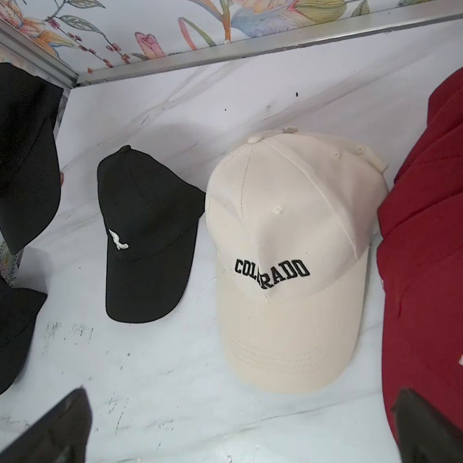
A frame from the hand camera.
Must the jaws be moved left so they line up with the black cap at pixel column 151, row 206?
Yes.
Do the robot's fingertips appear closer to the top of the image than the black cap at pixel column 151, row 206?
No.
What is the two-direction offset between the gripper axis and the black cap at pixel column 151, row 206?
11.1 cm to the left / 5.3 cm down.
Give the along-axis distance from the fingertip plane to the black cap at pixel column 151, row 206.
Approximately 28.5 cm.
